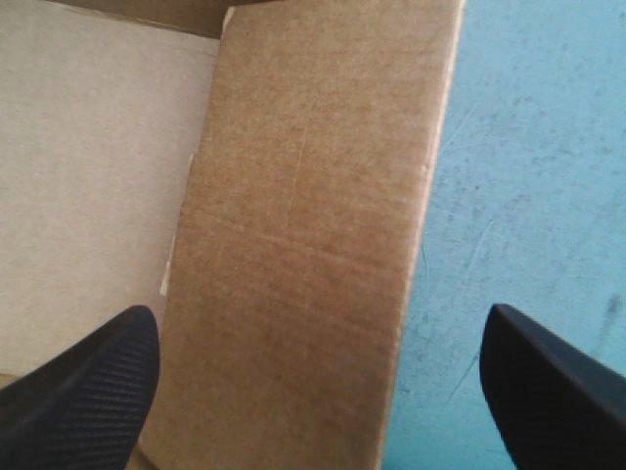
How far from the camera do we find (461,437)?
23.4cm

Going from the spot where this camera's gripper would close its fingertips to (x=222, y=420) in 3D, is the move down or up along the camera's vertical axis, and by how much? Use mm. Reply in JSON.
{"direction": "down", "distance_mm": 38}

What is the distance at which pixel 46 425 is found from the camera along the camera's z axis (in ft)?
0.24

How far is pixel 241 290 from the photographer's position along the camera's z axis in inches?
6.59

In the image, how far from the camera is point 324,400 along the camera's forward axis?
139 millimetres

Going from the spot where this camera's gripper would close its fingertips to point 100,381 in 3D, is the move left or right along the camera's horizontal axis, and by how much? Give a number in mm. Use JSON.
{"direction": "left", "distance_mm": 42}

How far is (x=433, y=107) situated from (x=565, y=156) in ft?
0.47

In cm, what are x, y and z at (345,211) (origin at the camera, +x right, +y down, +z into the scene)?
(1.0, 0.0, 14.4)

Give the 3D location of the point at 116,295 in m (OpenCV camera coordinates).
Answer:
(-0.092, 0.039, 0.230)

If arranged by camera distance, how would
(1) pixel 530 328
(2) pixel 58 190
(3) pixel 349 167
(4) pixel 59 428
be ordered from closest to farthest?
(4) pixel 59 428 < (1) pixel 530 328 < (3) pixel 349 167 < (2) pixel 58 190

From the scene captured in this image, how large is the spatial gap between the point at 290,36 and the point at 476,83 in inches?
4.54

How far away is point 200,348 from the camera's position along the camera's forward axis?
0.18 metres

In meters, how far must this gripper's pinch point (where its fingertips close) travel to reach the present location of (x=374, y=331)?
0.02

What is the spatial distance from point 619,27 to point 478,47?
73mm

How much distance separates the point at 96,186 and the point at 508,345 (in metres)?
0.20

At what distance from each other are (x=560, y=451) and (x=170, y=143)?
7.94 inches

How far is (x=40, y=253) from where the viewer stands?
230 millimetres

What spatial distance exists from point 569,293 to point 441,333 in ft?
0.22

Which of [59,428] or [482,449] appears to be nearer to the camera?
[59,428]

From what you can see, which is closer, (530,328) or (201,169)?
(530,328)

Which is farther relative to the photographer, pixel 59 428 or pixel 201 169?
pixel 201 169

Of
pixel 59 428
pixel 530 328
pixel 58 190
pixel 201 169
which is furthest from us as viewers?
pixel 58 190

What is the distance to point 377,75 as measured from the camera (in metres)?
0.14

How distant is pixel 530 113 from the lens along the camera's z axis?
243 mm

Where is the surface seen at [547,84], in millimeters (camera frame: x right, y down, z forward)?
(118, -64, 244)

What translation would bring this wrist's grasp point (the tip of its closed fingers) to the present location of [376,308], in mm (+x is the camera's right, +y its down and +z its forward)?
(16, -6, 11)

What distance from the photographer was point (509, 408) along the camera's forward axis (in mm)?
107
